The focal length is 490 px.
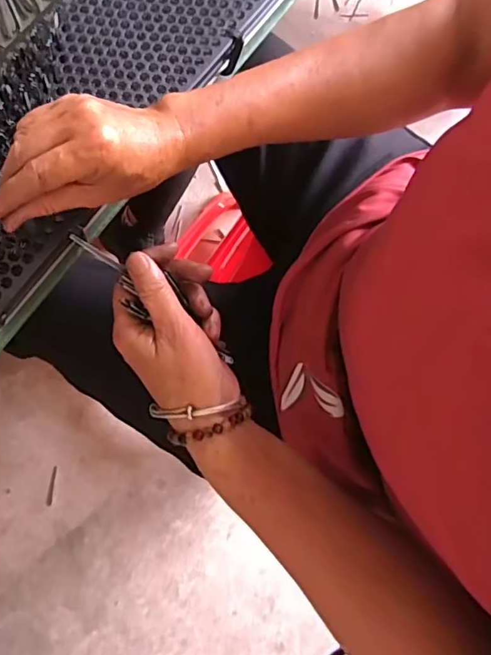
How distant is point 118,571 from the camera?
101.8 cm

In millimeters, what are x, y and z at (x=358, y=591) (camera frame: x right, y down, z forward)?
(52, 134, 341)

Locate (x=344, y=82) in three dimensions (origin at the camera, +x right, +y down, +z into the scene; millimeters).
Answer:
(64, -165, 318)

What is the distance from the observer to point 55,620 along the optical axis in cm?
101.3

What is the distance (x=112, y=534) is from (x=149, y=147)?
2.950 ft

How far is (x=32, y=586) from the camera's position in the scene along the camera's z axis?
1006 mm

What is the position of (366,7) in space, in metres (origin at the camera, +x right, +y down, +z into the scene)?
(0.304, -0.819, 1.184)

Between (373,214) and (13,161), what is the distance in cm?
28.3

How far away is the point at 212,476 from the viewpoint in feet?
1.081

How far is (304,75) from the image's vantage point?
31.4 centimetres

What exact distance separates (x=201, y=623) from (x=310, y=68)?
1.023 metres

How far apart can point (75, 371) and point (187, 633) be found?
0.717m

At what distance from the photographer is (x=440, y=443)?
0.277 metres

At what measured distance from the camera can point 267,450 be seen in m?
0.348

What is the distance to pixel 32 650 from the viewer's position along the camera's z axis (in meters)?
0.993

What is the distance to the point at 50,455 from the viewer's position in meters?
0.984
